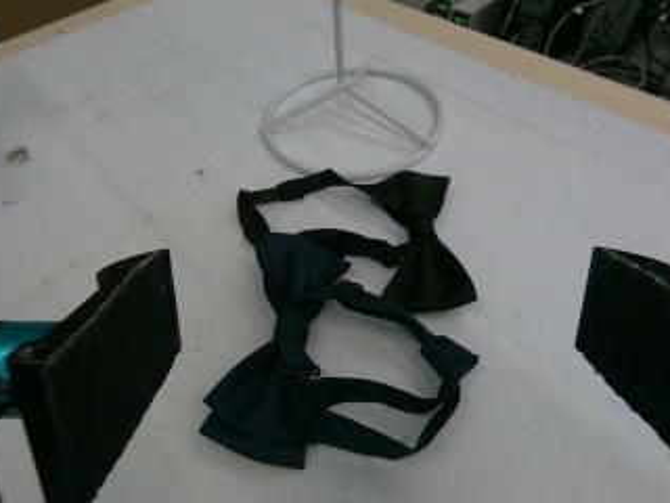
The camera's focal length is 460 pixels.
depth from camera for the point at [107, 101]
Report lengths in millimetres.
That's 389 millimetres.
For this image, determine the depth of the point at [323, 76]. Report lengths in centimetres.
38.7 centimetres or so.
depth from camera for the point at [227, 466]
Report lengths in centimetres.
Approximately 19.9 centimetres.
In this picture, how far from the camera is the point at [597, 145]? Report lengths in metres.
I'd say 0.312 metres.
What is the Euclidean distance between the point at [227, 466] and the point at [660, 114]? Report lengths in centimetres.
Approximately 39.4 centimetres.
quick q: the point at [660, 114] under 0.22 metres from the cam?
No
